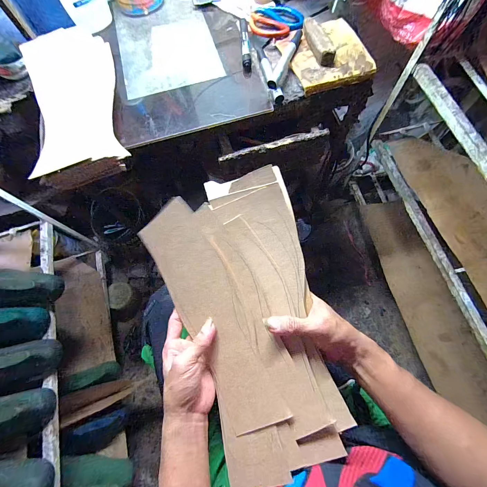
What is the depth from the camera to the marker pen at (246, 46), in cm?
47.7
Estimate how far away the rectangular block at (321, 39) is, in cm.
44.2
